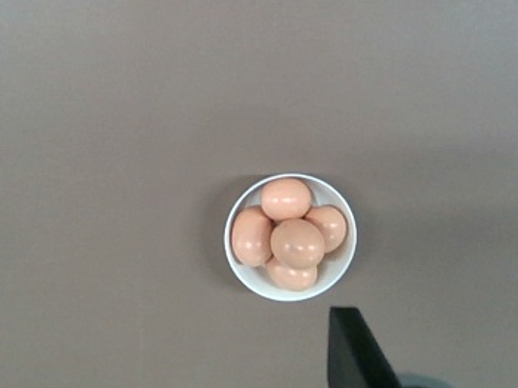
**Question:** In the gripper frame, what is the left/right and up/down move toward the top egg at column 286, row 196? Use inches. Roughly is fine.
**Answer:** 3 in right; 2 in down

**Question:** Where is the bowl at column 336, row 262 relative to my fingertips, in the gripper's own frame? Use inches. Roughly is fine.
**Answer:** 5 in right; 5 in down; 14 in forward

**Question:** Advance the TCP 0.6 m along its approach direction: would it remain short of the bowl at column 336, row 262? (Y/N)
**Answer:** N

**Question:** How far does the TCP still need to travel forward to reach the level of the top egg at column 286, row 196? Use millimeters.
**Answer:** 335 mm

